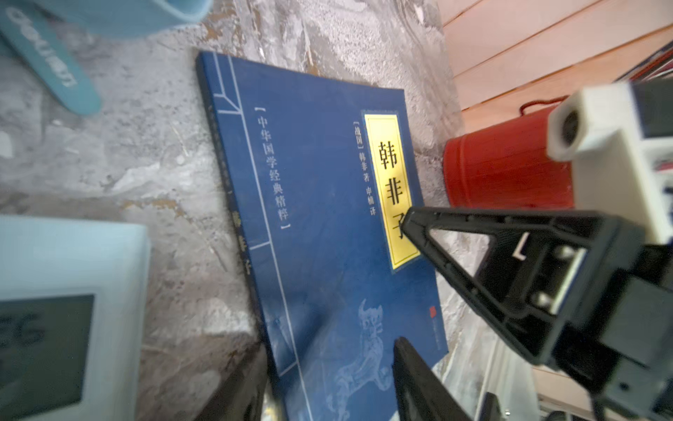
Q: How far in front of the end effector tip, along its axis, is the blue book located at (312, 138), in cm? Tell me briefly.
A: 5.7 centimeters in the pointing direction.
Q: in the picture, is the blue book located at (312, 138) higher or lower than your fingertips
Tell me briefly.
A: The blue book located at (312, 138) is higher in the picture.
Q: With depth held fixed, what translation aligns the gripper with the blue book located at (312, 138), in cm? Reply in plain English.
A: 0.7 centimeters to the left and 6.8 centimeters up in the end effector's frame.
